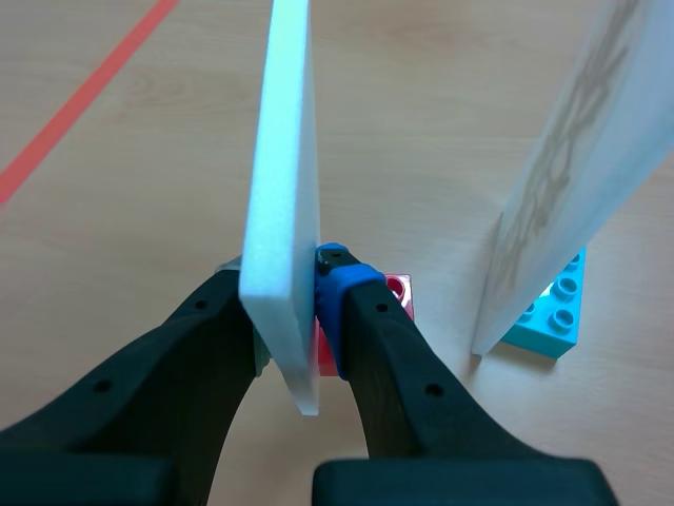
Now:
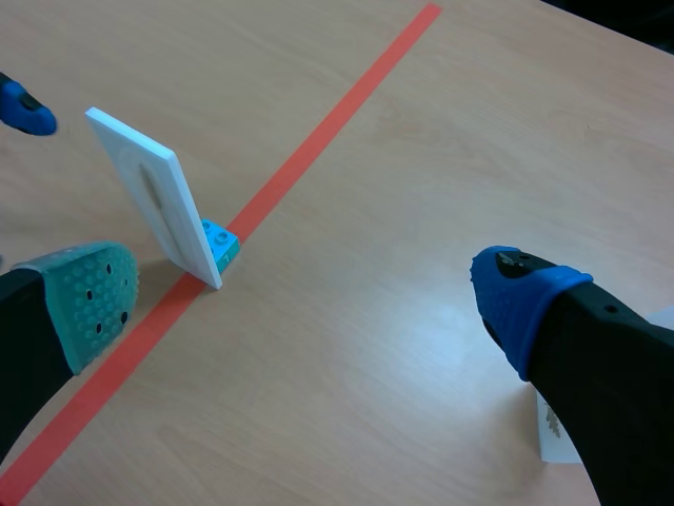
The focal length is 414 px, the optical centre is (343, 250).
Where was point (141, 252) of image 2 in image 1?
out of view
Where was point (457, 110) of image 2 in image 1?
[226, 60]
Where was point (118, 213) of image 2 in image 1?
out of view
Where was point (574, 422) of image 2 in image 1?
on the gripper
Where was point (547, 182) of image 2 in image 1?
[350, 98]
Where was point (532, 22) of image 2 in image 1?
out of view
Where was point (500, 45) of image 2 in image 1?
out of view
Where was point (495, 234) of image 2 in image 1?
hidden
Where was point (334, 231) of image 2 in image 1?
[61, 244]
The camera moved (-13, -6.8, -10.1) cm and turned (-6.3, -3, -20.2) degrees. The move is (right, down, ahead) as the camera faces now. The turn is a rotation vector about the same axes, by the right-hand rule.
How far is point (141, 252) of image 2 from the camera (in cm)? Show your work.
Same point in image 1: out of view, so can't triangulate
Depth by eye ~ 31.8 cm
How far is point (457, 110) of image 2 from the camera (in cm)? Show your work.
Same point in image 1: (226, 60)
Lens distortion: small
With the camera's turn undone = (226, 60) rotated by (6.3, 3, 20.2) degrees = (327, -23)
Parallax in y = -23 - 110 = -133 px
Pixels from centre = -23 - 250 = -273 px
Depth = (focal length * move down - pixels from centre * move ahead) / parallax = (414 * (-6.8) - (-273) * (-10.1)) / (-133) = (-2815.2 - 2757.3) / (-133) = -5572.5 / (-133) = 41.9 cm
